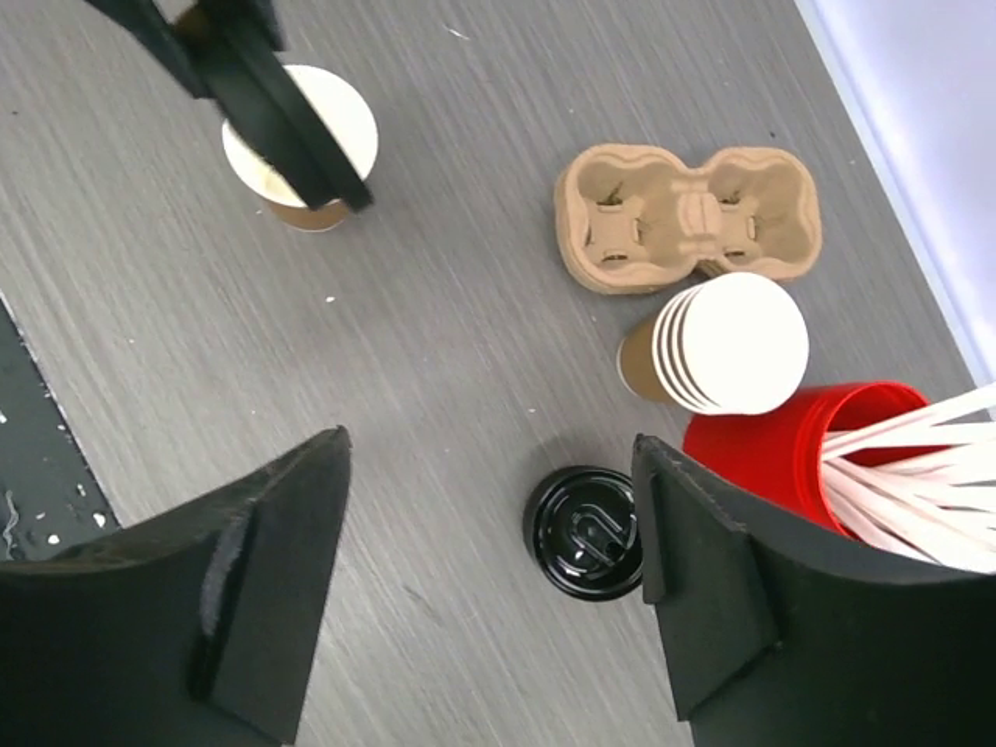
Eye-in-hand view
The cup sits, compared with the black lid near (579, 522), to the left in the photo.
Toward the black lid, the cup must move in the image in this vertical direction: down.
